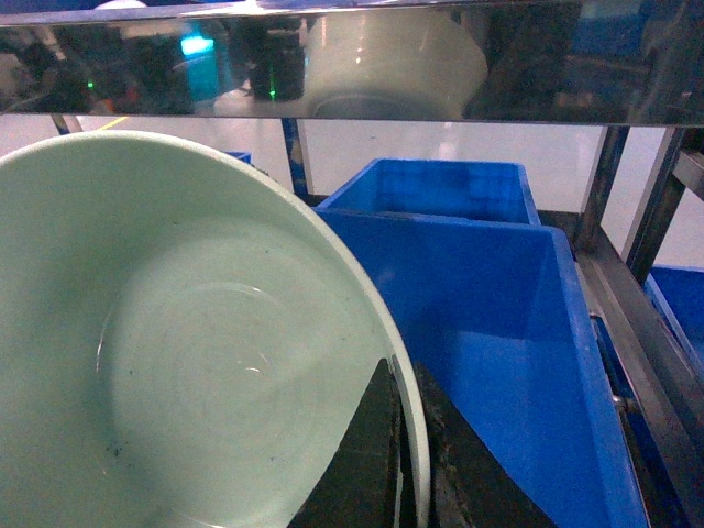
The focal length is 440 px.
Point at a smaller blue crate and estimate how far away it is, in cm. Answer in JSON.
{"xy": [468, 189], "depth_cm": 97.9}
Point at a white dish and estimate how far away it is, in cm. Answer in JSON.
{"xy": [196, 336], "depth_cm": 12.1}
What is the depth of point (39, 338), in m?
0.117
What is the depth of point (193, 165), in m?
0.081
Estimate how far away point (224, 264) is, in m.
0.114
